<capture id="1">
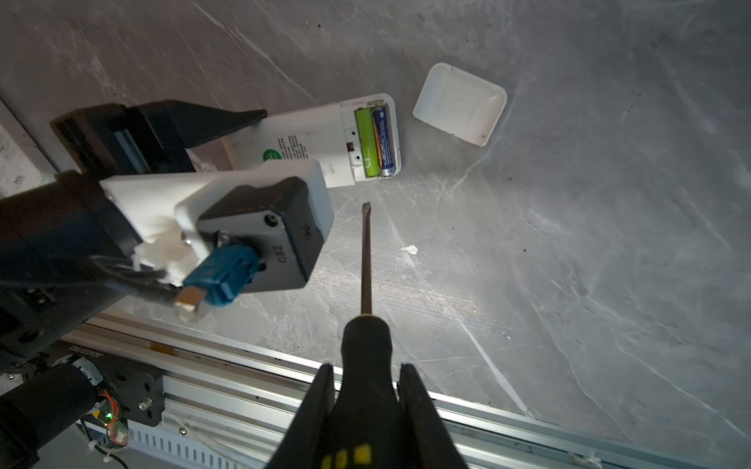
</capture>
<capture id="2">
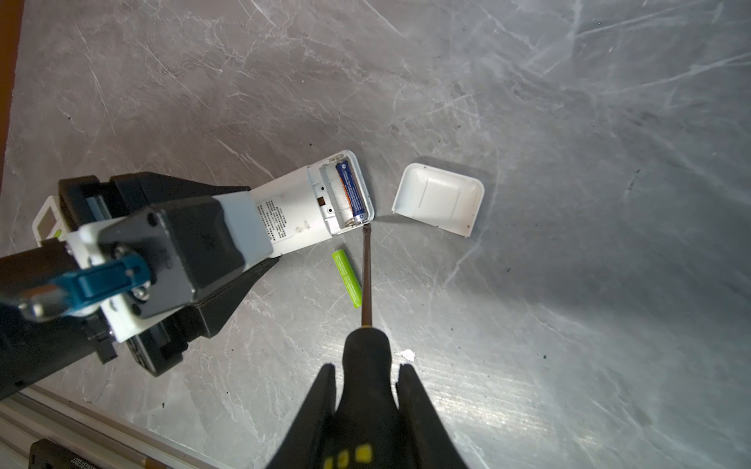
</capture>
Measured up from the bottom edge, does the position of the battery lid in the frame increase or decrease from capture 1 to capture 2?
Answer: decrease
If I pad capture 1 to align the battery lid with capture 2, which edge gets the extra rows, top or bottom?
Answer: top
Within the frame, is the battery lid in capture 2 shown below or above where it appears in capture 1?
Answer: below
